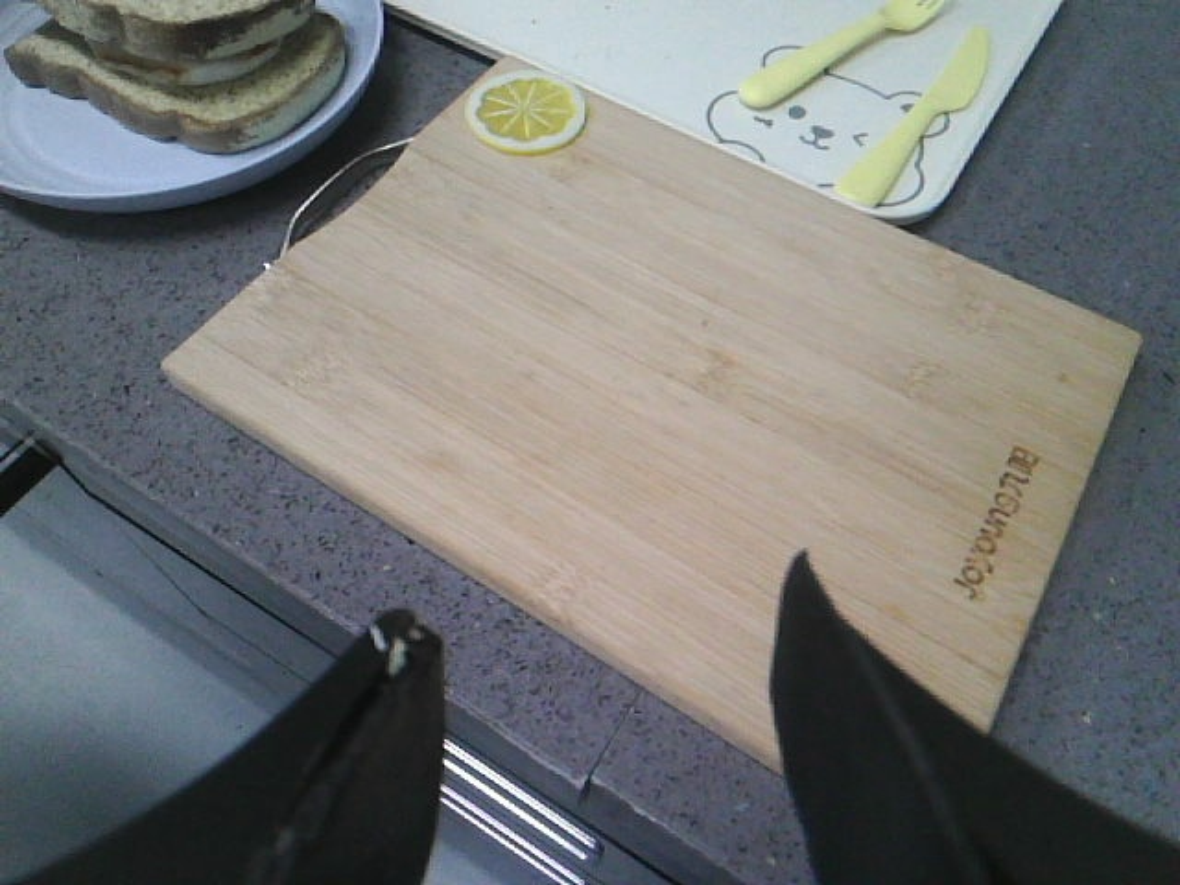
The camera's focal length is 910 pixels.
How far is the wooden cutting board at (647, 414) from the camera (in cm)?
36.0
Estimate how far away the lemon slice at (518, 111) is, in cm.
44.7
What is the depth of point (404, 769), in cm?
9.9
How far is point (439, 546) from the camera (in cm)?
33.4
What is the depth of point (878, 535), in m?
0.333
